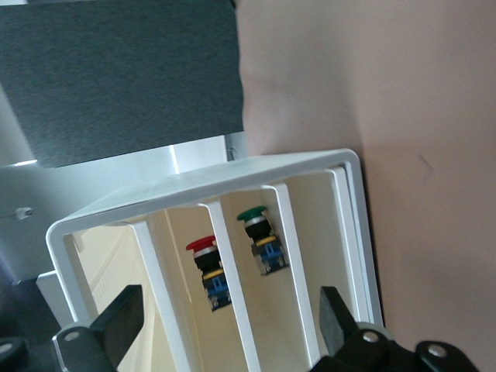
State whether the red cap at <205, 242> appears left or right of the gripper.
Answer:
left
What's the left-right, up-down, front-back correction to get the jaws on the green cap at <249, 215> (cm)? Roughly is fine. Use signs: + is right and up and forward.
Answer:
(+1, +2, +19)
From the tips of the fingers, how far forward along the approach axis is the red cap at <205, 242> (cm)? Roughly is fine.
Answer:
17
